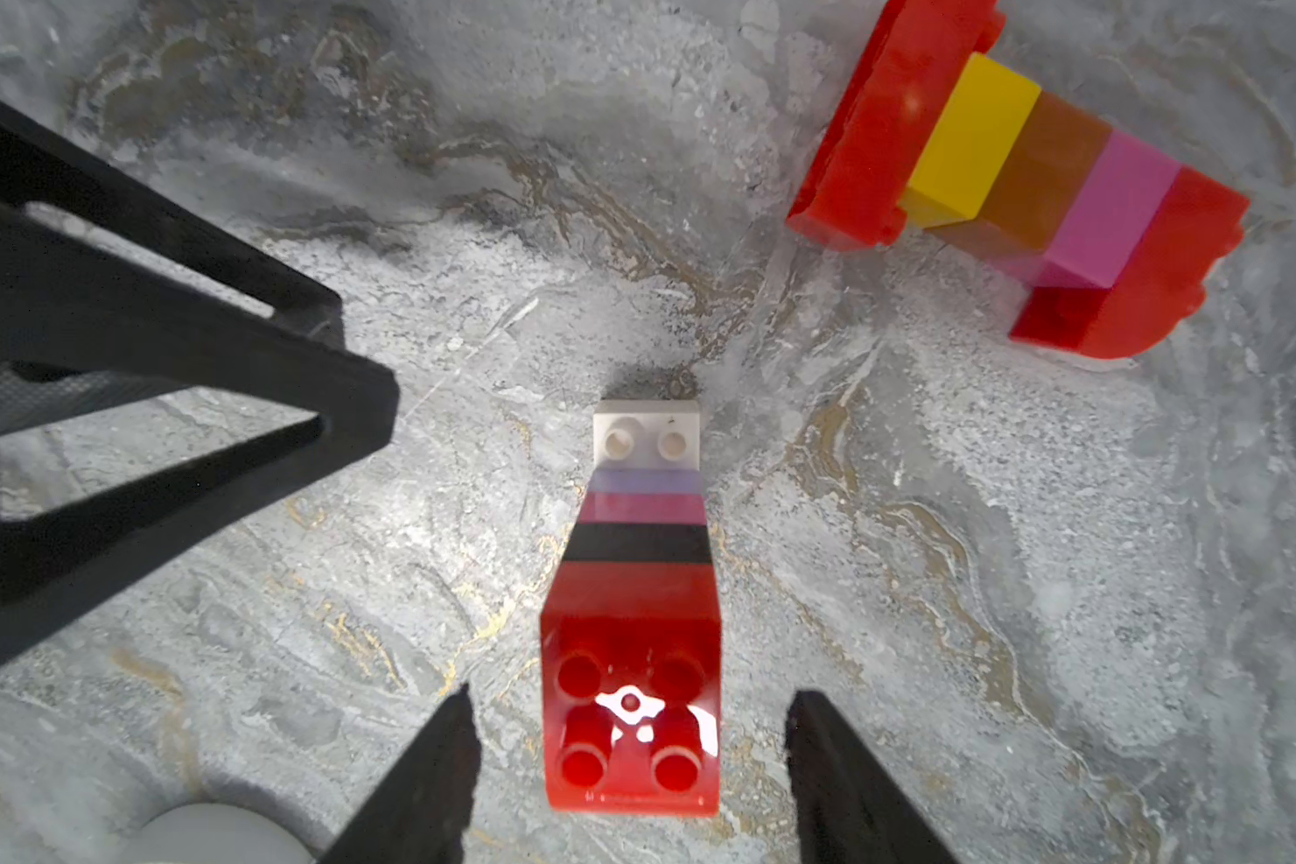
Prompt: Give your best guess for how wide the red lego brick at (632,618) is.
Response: The width of the red lego brick at (632,618) is 31 millimeters.

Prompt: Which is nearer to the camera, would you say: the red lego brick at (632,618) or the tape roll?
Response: In the depth comparison of the red lego brick at (632,618) and the tape roll, the closer one is the red lego brick.

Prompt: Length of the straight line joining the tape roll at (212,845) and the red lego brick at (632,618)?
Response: In the real scene, the tape roll at (212,845) and the red lego brick at (632,618) are separated by 220 millimeters, point to point.

